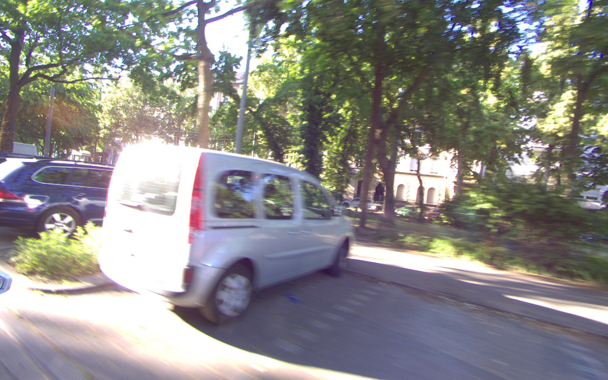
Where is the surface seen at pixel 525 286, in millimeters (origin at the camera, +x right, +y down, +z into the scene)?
(4265, 1643, 6066)

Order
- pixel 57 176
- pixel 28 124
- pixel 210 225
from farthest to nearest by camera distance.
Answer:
pixel 28 124 → pixel 57 176 → pixel 210 225

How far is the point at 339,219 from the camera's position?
5294mm

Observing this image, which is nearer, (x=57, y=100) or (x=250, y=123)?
(x=250, y=123)

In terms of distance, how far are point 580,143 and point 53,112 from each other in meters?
31.2

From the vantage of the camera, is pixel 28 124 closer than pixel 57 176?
No

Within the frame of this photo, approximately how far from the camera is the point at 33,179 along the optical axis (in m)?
5.59

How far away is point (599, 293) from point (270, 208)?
6.83 meters

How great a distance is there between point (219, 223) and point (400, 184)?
41233 mm

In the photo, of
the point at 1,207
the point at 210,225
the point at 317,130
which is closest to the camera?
the point at 210,225

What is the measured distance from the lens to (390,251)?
8294mm

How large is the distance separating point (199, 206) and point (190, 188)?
19 cm

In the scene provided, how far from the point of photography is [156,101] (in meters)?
15.8

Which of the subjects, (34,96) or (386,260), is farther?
(34,96)

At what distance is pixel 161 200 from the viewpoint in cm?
377

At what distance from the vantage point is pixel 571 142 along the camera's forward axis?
882 cm

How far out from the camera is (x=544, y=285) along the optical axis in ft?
20.9

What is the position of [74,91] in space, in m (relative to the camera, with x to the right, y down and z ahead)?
(-19.13, -8.54, 25.93)

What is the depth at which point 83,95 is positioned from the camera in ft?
87.7

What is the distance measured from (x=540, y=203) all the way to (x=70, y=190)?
10.5 m

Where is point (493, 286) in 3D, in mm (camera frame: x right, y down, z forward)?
(3489, 1571, 5793)

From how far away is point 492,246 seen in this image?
28.5 ft

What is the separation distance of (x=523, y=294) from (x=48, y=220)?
28.4 feet
